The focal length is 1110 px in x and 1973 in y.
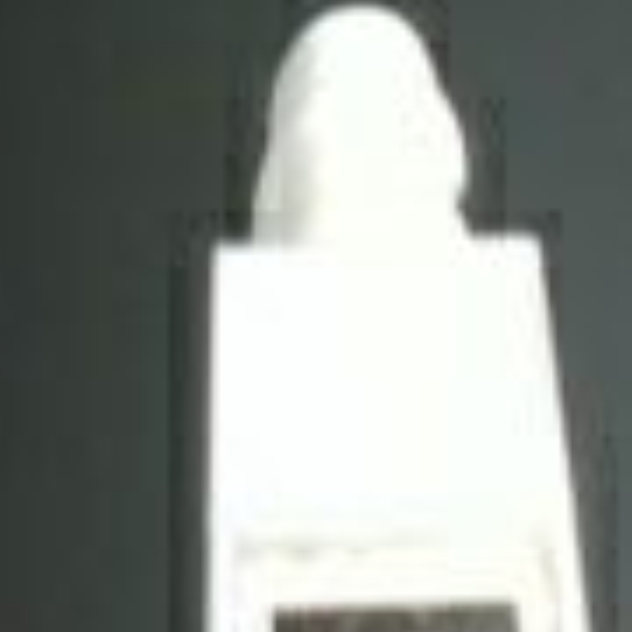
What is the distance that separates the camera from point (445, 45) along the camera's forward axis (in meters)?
0.248

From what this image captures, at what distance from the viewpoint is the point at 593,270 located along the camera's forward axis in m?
0.231

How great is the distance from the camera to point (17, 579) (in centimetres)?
18.8

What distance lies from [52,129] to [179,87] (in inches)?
1.03

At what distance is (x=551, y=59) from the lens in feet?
0.826

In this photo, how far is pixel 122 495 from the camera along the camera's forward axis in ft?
0.645

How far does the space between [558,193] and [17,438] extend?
115mm

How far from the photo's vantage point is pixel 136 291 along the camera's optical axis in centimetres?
21.2

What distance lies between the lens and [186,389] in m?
0.206

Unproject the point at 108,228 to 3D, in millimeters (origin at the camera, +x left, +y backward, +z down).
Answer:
(40, -217, -10)

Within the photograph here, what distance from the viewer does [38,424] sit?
0.199m

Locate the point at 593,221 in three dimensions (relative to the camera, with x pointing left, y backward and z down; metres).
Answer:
(-0.059, -0.236, -0.011)

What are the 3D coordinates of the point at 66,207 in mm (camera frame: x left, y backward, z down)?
(48, -217, -12)

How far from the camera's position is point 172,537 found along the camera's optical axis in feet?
0.640
